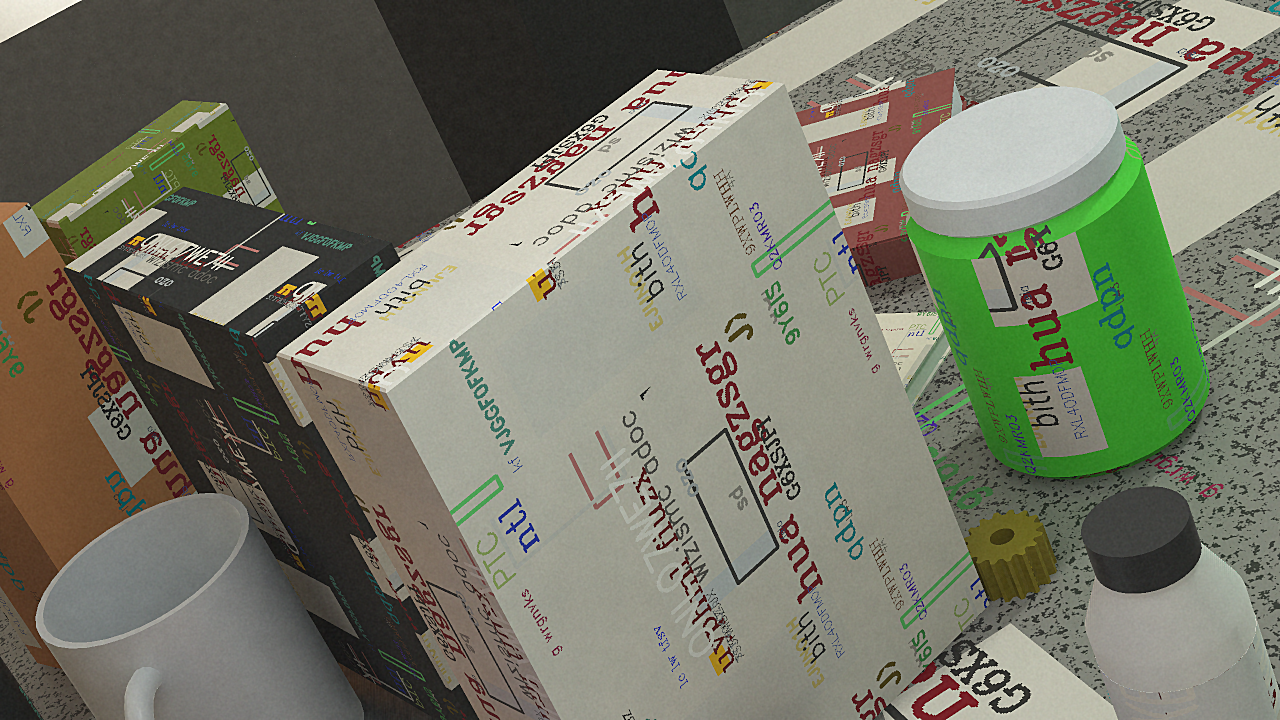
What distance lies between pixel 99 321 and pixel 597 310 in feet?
0.952

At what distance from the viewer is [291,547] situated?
2.736 ft

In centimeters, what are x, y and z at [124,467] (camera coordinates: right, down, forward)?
(-21.7, 4.5, 92.2)

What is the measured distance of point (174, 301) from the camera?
0.767 meters

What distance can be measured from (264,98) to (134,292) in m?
3.300

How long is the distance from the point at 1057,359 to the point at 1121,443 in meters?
0.043

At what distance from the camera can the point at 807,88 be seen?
1.178 meters

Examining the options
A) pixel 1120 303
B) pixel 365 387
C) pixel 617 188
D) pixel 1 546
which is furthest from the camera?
pixel 1 546

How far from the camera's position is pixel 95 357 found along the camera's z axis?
0.909 meters

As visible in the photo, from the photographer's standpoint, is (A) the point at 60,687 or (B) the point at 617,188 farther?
(A) the point at 60,687

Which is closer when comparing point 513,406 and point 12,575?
point 513,406

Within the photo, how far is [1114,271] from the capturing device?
75.3 centimetres

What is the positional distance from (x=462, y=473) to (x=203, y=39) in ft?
13.172

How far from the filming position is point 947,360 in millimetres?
900

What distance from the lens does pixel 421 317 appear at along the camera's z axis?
0.620 metres

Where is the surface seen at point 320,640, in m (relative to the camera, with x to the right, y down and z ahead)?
(-0.121, 0.106, 0.832)

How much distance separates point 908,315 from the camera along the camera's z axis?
36.21 inches
